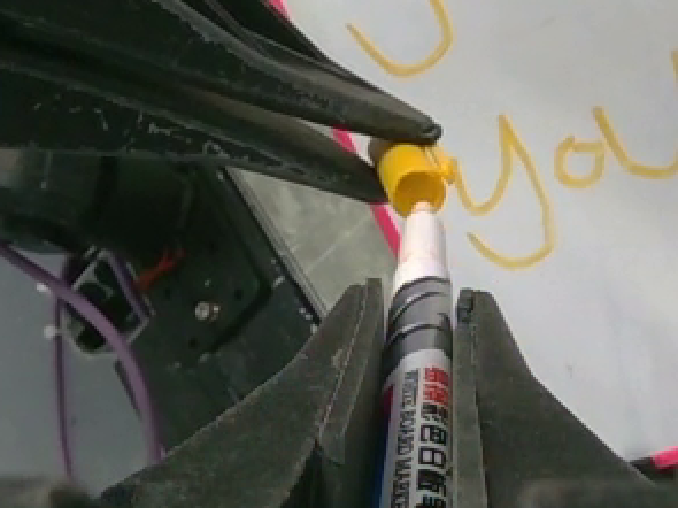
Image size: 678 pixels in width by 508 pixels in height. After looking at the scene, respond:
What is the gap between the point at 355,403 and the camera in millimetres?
102

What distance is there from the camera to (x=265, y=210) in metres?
0.588

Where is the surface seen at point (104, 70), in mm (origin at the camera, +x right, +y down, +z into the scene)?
(-42, -34, 185)

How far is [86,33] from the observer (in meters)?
0.178

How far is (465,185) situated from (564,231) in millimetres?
42

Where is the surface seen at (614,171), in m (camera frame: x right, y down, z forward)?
(0.103, -0.031, 0.361)

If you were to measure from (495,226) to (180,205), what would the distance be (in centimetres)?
26.3

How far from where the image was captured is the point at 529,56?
1.185 feet

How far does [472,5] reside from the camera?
364 millimetres

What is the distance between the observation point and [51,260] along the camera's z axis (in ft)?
2.178

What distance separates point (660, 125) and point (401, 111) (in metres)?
0.175

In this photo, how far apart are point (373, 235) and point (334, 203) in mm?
35

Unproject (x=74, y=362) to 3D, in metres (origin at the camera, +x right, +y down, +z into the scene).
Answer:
(-0.162, 0.066, 0.652)

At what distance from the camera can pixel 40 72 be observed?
179 millimetres

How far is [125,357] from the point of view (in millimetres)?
607

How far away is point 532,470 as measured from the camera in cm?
8.2

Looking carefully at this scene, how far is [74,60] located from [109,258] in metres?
0.438
